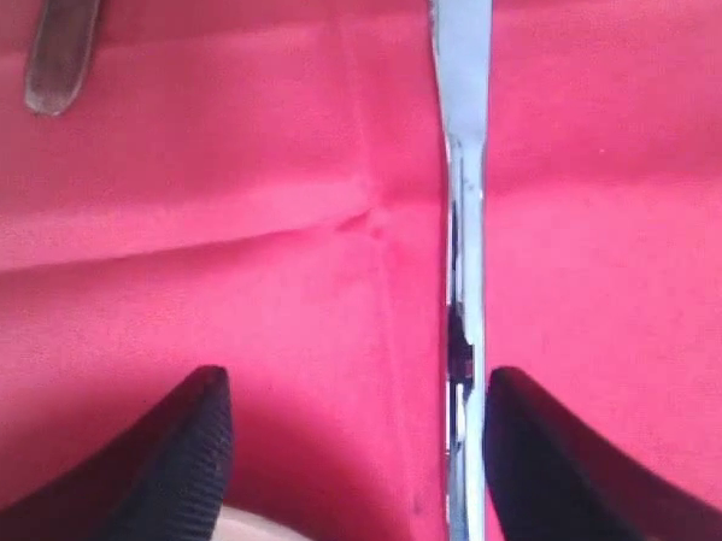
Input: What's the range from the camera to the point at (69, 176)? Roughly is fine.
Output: about 6 inches
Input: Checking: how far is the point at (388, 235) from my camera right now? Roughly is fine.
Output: about 6 inches
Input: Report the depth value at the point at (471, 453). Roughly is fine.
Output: about 6 inches
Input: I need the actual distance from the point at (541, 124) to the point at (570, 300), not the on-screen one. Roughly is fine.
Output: about 2 inches
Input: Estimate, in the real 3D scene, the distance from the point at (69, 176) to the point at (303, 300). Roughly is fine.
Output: about 3 inches
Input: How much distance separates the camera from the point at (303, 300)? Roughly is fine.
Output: about 6 inches
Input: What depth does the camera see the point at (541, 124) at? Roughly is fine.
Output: about 6 inches
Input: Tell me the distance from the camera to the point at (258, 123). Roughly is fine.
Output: about 6 inches
